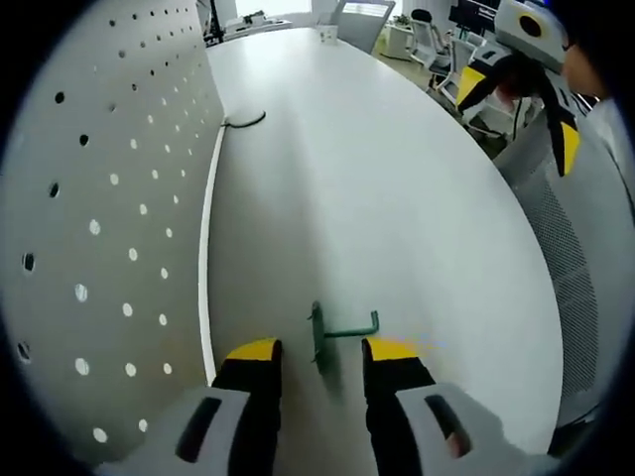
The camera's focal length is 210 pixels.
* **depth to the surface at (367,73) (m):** 0.320
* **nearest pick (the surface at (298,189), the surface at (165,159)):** surface at (165,159)
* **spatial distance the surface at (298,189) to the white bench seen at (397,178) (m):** 0.093
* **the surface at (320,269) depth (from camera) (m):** 0.145
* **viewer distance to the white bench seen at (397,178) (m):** 0.182
